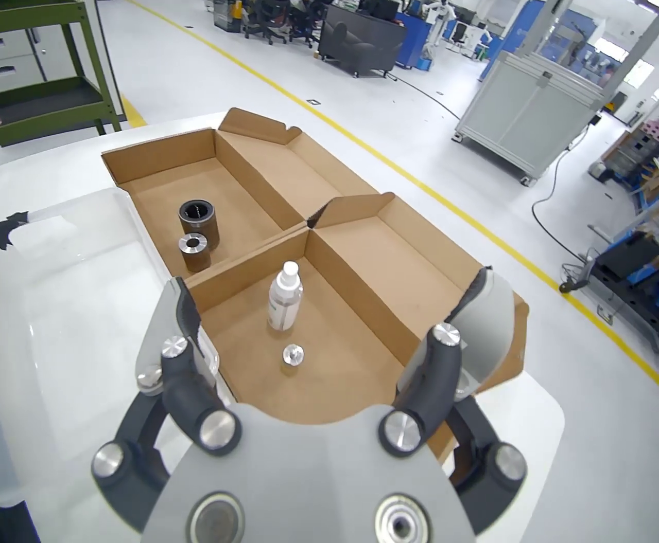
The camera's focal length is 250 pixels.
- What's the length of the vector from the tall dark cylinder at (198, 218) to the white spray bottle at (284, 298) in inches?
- About 7.4 inches.
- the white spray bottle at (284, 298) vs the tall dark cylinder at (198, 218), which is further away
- The tall dark cylinder.
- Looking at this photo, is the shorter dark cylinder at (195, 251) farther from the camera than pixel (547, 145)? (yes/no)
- No.
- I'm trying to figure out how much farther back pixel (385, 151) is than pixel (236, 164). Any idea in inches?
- About 54.8 inches.
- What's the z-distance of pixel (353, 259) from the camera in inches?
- About 14.9 inches.
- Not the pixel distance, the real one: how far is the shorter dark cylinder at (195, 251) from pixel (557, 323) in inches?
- About 67.2 inches.
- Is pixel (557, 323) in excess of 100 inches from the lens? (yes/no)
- No.
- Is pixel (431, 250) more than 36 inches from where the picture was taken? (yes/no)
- No.
